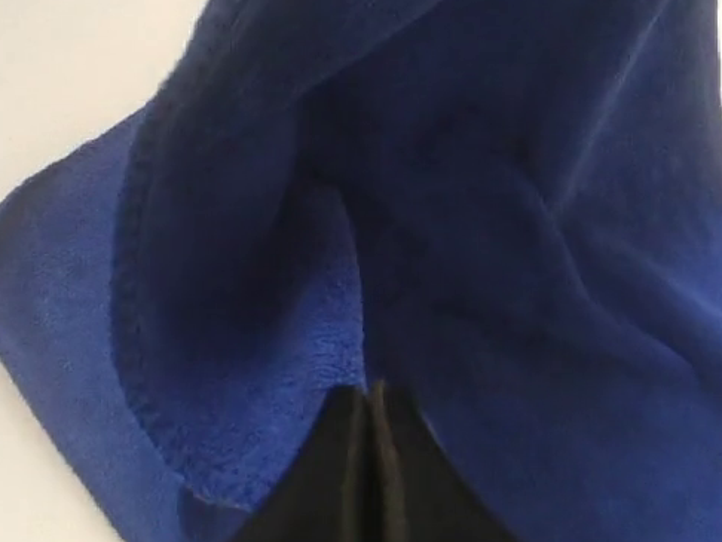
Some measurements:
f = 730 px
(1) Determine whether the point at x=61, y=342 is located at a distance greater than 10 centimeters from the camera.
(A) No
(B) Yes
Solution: (B) Yes
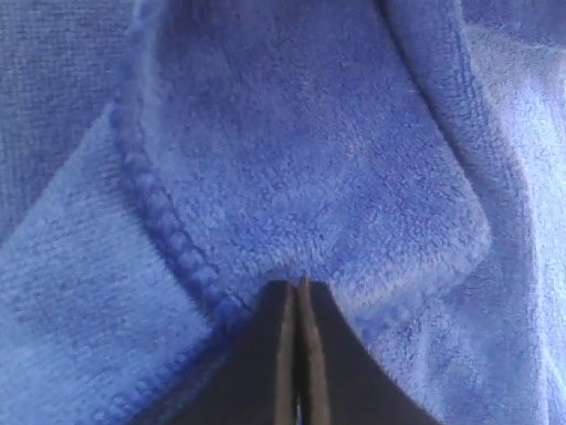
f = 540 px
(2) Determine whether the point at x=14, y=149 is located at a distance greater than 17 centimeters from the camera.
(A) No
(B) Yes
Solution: (A) No
